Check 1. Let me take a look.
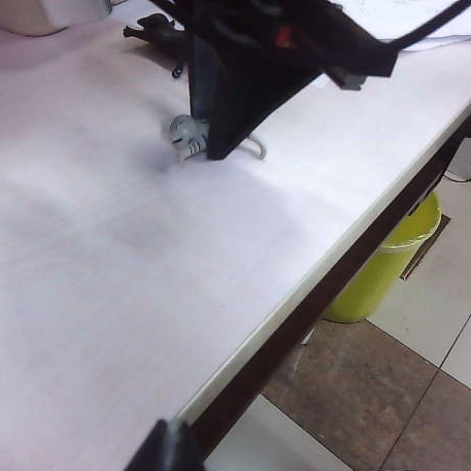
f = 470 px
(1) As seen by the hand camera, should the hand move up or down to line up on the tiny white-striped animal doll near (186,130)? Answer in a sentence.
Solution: That's a move up.
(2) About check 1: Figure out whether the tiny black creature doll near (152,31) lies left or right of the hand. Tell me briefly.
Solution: Easy: left.
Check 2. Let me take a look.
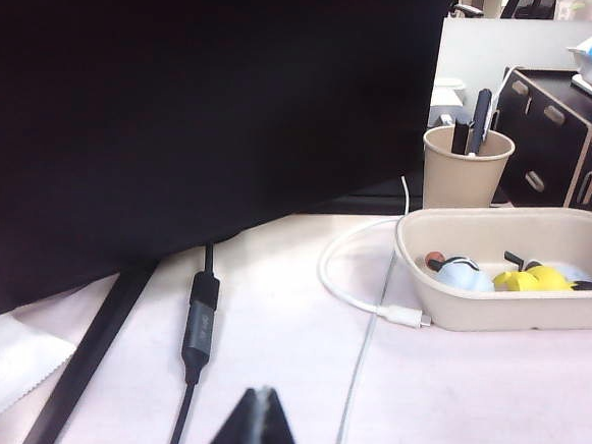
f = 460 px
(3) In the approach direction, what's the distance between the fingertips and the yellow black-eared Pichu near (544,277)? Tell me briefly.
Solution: Looks like 218 mm.
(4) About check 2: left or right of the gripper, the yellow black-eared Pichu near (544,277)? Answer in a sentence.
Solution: For the yellow black-eared Pichu near (544,277), it's right.
